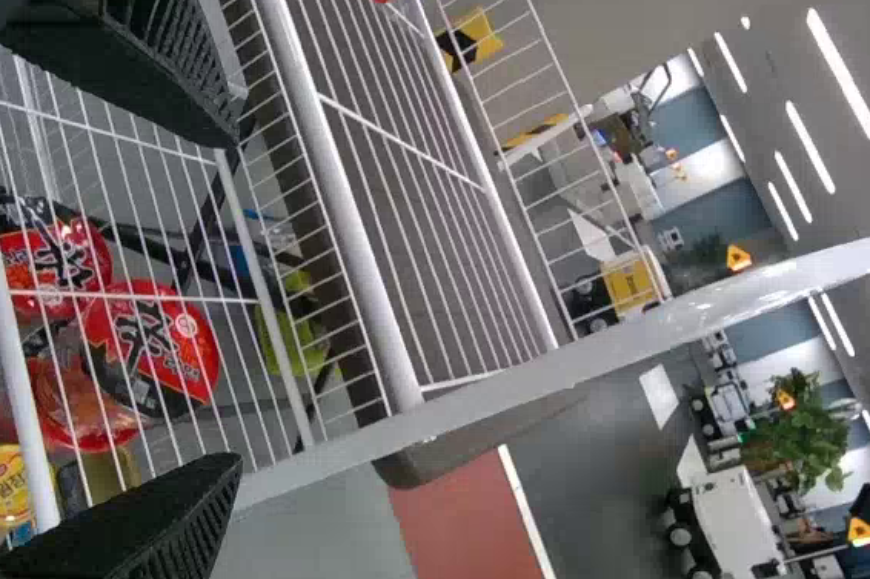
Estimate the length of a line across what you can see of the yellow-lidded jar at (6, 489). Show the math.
Physical size ≈ 7.9 cm
Edges: (6, 446), (6, 533)
Apparent size = 533 − 446 = 87 px
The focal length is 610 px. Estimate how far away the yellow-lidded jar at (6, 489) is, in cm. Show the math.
Depth = focal length × physical size / apparent size = 610 × 7.9 / 87 = 55.4 cm
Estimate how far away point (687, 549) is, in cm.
444.2
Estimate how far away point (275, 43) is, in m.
0.33
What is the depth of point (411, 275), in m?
0.34
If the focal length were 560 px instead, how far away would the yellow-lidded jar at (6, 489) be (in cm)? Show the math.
Depth = focal length × physical size / apparent size = 560 × 7.9 / 87 = 50.9 cm
